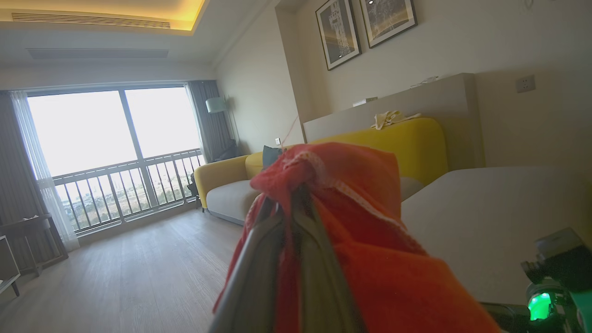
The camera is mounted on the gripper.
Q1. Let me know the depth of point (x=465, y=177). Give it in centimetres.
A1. 100.1

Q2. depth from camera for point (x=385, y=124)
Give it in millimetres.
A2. 1515

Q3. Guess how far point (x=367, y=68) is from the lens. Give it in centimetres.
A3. 210.0

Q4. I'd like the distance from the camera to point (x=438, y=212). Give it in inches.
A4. 28.0

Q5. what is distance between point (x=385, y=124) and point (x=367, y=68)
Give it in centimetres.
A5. 85.0

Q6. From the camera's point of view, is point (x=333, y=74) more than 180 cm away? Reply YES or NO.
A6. YES.

